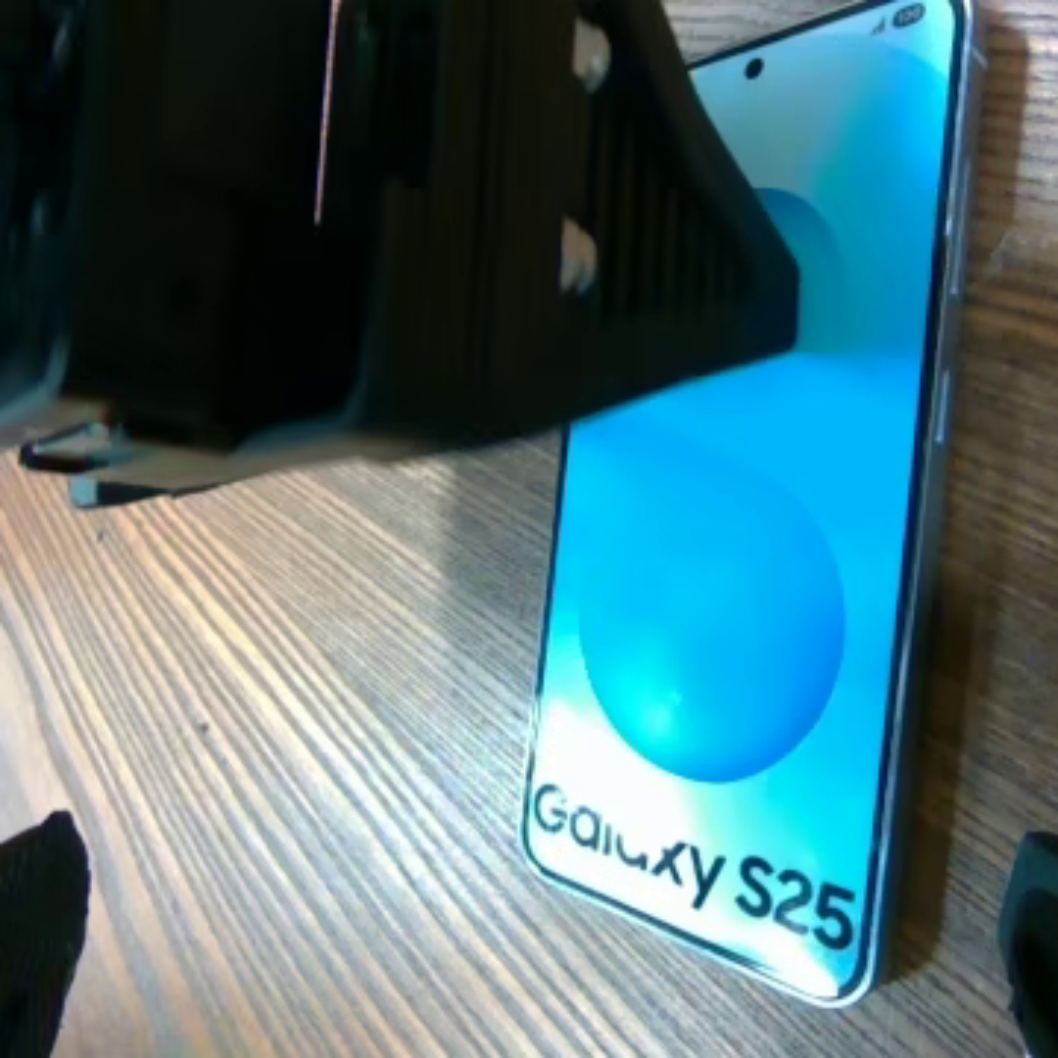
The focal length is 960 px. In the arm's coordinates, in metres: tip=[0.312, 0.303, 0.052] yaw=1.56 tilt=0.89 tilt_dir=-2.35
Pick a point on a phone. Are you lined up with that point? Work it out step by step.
Phone: at (747, 515)
Going straight down, the gripper lands at: (808, 814)
Offset right in the picture ~ -0.009 m
Offset up in the picture ~ 0.044 m
Picture right, in the arm's axes = (cos(yaw), sin(yaw)) = (cos(1.56), sin(1.56)) = (0.011, 1.000)
Picture up, in the arm's axes = (-sin(yaw), cos(yaw)) = (-1.000, 0.011)
Move = offset right * picture right + offset up * picture up = -0.009 * (0.011, 1.000) + 0.044 * (-1.000, 0.011) = (-0.044, -0.009) m
New position = tip + move = (0.312, 0.303) + (-0.044, -0.009) = (0.268, 0.294) m
Length of the move = sqrt((-0.044)**2 + (-0.009)**2) = 0.045 m
Lined up (within 0.02 m)? 0.045 >= 0.02, so no
